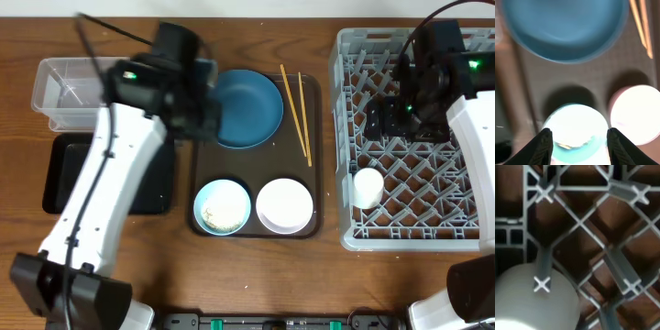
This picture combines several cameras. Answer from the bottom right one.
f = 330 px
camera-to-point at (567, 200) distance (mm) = 273
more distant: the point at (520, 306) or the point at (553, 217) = point at (553, 217)
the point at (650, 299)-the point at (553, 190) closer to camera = point at (553, 190)
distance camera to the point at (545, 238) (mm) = 283
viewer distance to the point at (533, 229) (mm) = 281
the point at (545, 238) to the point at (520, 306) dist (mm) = 85
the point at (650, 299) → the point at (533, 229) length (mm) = 119
